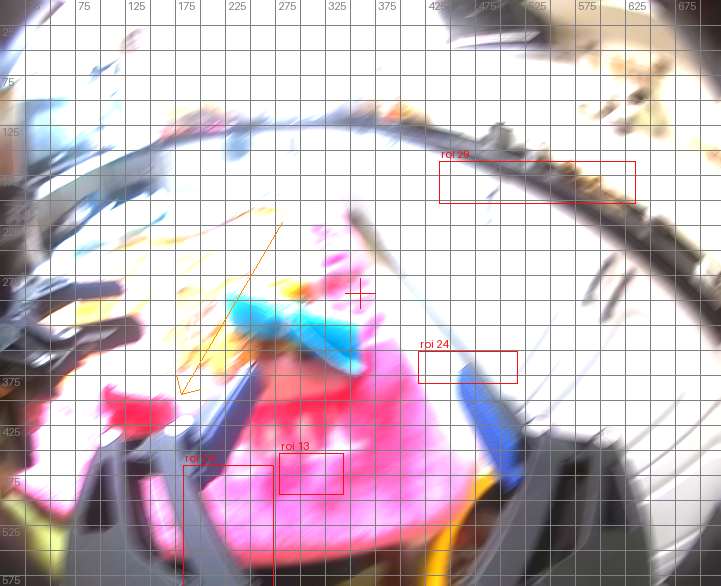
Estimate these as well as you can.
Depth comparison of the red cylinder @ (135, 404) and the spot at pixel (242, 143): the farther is the spot at pixel (242, 143).
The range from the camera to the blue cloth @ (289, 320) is 26.1cm.
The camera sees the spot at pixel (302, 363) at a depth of 28.3cm.
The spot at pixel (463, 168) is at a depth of 79.2cm.
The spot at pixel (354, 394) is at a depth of 25.4cm.
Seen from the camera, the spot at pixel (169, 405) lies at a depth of 19.7cm.
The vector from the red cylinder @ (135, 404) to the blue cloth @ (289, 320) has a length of 18.1cm.
